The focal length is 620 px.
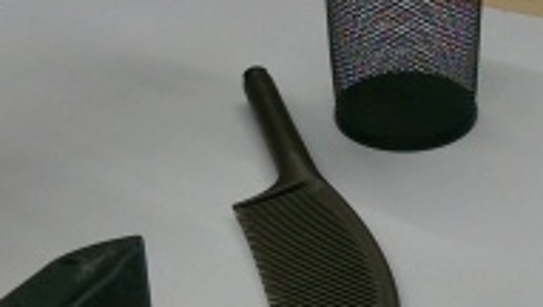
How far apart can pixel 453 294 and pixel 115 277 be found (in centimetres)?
18.7

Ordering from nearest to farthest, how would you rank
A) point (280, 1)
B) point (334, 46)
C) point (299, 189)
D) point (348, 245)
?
point (348, 245) < point (299, 189) < point (334, 46) < point (280, 1)

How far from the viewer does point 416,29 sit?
29.0 cm

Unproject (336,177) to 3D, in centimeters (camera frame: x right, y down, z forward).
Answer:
(3.4, 1.2, 31.5)

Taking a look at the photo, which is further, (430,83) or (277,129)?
(277,129)

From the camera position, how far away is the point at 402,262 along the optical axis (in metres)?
0.257

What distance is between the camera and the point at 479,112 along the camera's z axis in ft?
1.152

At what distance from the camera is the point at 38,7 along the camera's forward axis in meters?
0.574

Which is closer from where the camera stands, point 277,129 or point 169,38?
point 277,129

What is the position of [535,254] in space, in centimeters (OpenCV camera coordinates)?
(11.3, 4.3, 24.8)

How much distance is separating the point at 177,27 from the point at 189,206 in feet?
0.760

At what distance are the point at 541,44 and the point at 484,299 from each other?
0.248m

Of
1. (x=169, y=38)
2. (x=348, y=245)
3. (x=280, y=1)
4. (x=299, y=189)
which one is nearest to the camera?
(x=348, y=245)

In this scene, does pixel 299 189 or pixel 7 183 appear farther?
pixel 7 183

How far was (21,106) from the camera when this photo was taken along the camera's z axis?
0.425 meters

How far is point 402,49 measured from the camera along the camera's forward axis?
0.297m

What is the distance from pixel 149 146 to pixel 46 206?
0.064 metres

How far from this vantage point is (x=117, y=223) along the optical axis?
0.309 meters

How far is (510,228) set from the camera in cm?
26.4

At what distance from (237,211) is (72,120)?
153 mm

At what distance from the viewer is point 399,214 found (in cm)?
28.4

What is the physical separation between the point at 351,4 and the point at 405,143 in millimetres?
77

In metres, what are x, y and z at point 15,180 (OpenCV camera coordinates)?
(-0.131, 0.016, 0.352)
